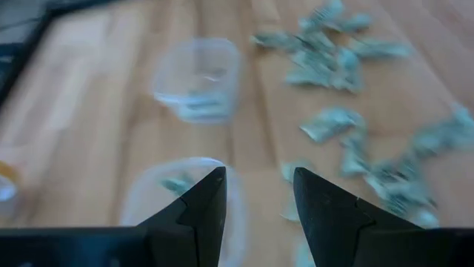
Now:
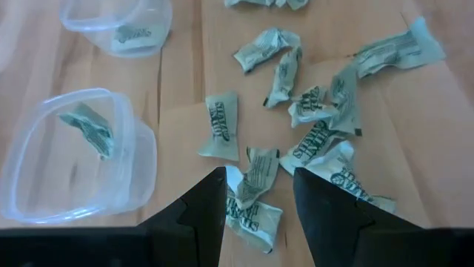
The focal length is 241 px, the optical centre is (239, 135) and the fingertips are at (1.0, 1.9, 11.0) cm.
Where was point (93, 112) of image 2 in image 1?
[190, 177]
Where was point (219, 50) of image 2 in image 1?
[285, 122]
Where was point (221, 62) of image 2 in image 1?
[288, 132]
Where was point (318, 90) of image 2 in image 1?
[387, 163]
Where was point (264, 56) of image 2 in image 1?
[332, 131]
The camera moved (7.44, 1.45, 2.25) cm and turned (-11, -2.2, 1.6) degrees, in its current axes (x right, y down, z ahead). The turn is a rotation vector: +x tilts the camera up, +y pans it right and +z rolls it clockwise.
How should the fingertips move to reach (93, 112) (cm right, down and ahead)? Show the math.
Same point in image 1: (190, 177)
Lens distortion: small
With the camera's turn undone = (190, 177) rotated by (11, 2.2, -1.6) degrees = (201, 131)
Disparity in x = 201 - 93 = 108 px
Pixels from centre = 201 - 239 = -38 px
Depth = (focal length * move right - pixels from centre * move ahead) / disparity = (241 * 7.44 - (-38) * 2.25) / 108 = (1793.04 - (-85.5)) / 108 = 1878.54 / 108 = 17.4 cm
Right of the camera = (x - centre x) * depth / focal length = (93 - 239) * 17.4 / 241 = -10.5 cm
Down from the camera = (y - centre y) * depth / focal length = (112 - 135) * 17.4 / 241 = -1.7 cm
From the fingertips = (right, down, depth) - fingertips = (-10.5, -1.7, 17.4) - (1.0, 1.9, 11.0) = (-11.5, -3.6, 6.4) cm
Would the fingertips close on that exact spot? no
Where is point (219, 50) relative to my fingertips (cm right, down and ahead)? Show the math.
Same point in image 1: (285, 122)
Lens distortion: small
With the camera's turn undone = (285, 122) rotated by (11, 2.2, -1.6) degrees = (295, 73)
Disparity in x = 295 - 219 = 76 px
Pixels from centre = 295 - 239 = 56 px
Depth = (focal length * move right - pixels from centre * move ahead) / disparity = (241 * 7.44 - 56 * 2.25) / 76 = (1793.04 - 126) / 76 = 1667.04 / 76 = 21.9 cm
Right of the camera = (x - centre x) * depth / focal length = (219 - 239) * 21.9 / 241 = -1.8 cm
Down from the camera = (y - centre y) * depth / focal length = (50 - 135) * 21.9 / 241 = -7.7 cm
From the fingertips = (right, down, depth) - fingertips = (-1.8, -7.7, 21.9) - (1.0, 1.9, 11.0) = (-2.8, -9.6, 10.9) cm
Would the fingertips close on that exact spot? no
